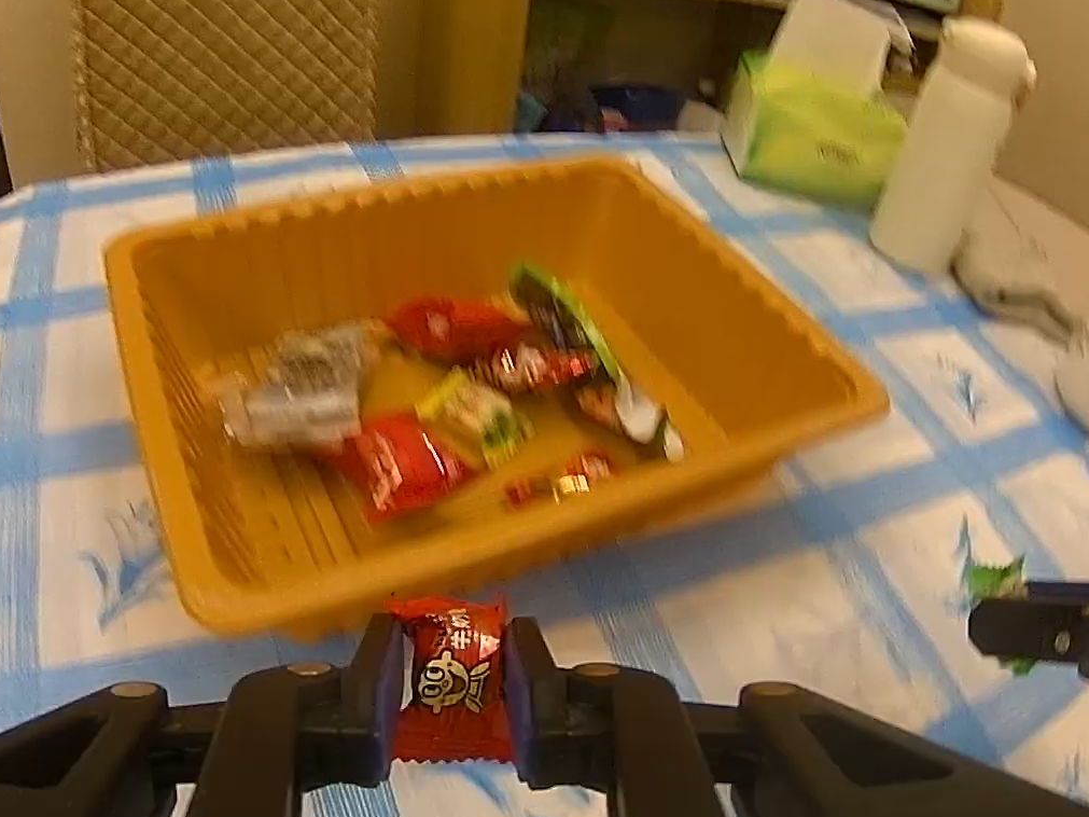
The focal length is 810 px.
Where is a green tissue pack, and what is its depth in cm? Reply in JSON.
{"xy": [797, 132], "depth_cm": 53.3}
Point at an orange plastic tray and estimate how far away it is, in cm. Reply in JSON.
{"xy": [270, 540], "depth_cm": 30.1}
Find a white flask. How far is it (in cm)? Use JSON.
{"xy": [964, 112], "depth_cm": 42.1}
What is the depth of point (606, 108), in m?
1.220
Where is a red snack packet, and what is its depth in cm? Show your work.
Location: (450, 331)
Endpoints: (386, 324), (523, 337)
Span in pixels = √((523 − 386)² + (337 − 324)²) = 138 px
Physical span ≈ 6.4 cm
Depth = focal length × physical span ÷ span in pixels = 810 × 6.4 ÷ 138 = 37.6 cm
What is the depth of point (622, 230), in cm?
41.3
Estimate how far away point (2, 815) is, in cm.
6.0
